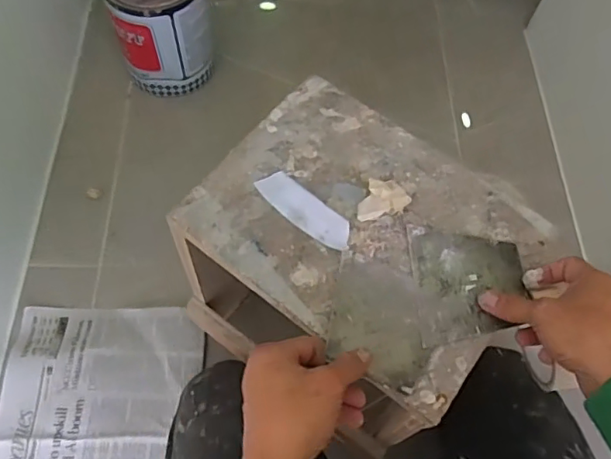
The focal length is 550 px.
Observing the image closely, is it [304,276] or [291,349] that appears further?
[304,276]

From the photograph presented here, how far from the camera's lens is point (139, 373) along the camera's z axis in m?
0.775

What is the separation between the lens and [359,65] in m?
1.081

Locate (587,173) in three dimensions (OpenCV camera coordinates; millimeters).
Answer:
(464, -93, 902)

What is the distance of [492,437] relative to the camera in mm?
561

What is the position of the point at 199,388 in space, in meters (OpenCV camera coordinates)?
(-0.118, 0.177, 0.611)

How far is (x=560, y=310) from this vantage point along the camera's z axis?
405 millimetres

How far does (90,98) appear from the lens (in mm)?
1000

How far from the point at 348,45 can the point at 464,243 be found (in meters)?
0.690

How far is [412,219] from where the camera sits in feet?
1.665

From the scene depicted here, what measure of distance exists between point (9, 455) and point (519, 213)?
0.702m

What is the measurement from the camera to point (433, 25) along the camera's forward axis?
108.9cm

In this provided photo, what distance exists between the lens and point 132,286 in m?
0.858

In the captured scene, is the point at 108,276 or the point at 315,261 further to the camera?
the point at 108,276

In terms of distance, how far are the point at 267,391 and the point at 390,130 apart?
11.65 inches

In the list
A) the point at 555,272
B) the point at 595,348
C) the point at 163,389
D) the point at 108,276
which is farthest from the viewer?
the point at 108,276

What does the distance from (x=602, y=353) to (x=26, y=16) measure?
1111 mm

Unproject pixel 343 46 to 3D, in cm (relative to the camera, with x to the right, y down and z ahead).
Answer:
(7.3, -35.8, 107.0)

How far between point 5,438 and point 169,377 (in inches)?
8.87

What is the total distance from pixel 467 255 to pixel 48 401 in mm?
607

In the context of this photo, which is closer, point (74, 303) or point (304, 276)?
point (304, 276)

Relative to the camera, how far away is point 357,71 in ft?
3.552

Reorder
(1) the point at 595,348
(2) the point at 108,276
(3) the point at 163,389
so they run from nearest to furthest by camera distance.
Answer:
(1) the point at 595,348, (3) the point at 163,389, (2) the point at 108,276
